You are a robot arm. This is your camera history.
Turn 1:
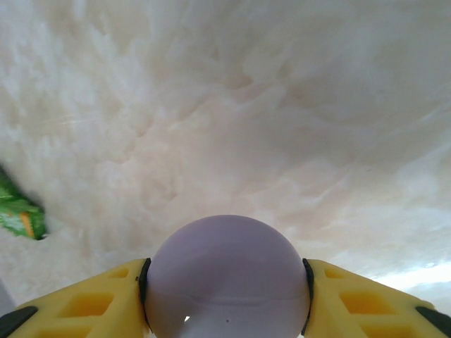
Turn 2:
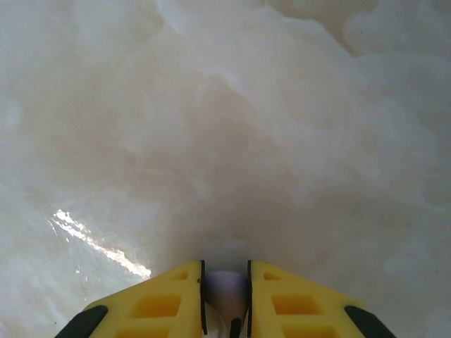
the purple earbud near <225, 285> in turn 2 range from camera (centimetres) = 9
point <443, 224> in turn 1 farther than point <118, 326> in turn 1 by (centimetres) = 4
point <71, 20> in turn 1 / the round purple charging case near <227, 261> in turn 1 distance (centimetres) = 19
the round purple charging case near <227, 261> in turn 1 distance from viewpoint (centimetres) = 8
